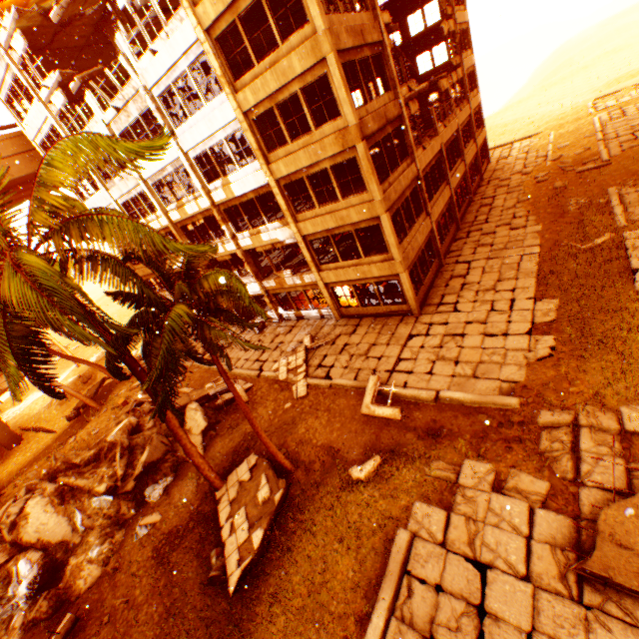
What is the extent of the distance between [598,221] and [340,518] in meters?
18.7

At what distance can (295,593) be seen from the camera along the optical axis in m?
8.26

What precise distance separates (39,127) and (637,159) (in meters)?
39.4

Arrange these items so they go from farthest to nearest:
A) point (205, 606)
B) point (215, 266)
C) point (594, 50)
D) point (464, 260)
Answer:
1. point (594, 50)
2. point (215, 266)
3. point (464, 260)
4. point (205, 606)

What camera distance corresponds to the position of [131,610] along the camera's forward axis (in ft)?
33.4

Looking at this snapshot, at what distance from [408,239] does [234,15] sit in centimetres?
1143

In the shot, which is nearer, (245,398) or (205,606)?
(205,606)

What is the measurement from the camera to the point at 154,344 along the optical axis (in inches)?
302

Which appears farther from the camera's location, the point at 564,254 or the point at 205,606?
the point at 564,254

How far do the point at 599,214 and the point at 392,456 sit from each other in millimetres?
16872

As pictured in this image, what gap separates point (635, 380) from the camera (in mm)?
8836

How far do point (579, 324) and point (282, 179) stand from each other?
1402 centimetres

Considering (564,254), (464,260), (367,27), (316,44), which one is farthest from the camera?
(464,260)

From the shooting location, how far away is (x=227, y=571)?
10.0 meters

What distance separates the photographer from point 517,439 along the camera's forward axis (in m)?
9.52

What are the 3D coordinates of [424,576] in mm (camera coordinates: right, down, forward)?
(2402, 5862, 7285)

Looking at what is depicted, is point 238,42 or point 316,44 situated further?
point 238,42

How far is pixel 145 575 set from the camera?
10.9 meters

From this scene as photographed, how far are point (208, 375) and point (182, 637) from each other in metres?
13.4

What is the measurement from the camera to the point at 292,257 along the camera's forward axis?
24.0 metres

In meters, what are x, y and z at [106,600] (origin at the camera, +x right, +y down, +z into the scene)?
(-7.23, 9.54, 10.84)

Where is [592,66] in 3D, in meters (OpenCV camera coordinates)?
(51.58, -47.80, 60.34)

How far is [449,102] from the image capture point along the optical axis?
22.4 metres
